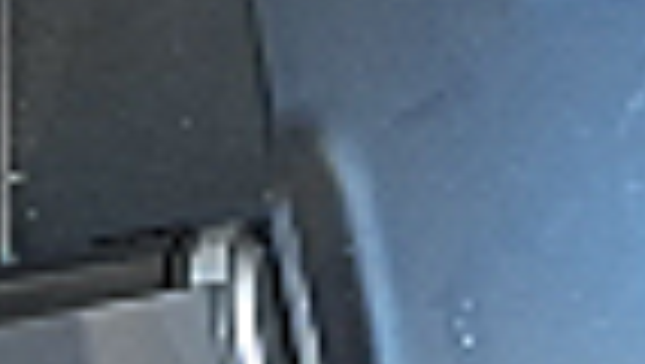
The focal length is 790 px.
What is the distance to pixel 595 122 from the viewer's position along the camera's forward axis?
0.388 m

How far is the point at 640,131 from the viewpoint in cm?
38.4

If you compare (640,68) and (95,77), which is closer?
(640,68)

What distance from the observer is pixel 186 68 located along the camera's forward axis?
0.472 m

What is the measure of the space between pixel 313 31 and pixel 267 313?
0.515 feet

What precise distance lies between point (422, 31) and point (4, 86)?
0.898 feet

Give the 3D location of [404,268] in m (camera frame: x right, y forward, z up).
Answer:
(0.038, 0.390, -0.041)

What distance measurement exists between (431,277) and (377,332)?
36mm

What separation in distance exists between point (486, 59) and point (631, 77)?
0.210ft

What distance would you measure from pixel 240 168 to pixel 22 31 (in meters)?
0.189

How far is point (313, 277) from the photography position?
39.6 centimetres

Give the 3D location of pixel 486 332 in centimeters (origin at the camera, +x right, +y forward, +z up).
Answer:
(7.3, 37.9, -6.8)

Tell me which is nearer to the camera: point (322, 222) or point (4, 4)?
point (322, 222)

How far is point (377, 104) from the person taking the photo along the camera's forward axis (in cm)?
41.1

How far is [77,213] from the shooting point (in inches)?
18.58

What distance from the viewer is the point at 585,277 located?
0.377 metres

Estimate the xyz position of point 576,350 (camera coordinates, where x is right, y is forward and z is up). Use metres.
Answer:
(0.110, 0.372, -0.074)

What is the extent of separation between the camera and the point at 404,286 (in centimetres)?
38.8

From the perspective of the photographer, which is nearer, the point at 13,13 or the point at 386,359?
the point at 386,359

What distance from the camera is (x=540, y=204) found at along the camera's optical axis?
0.386 meters

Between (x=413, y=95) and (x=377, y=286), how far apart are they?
0.318 ft
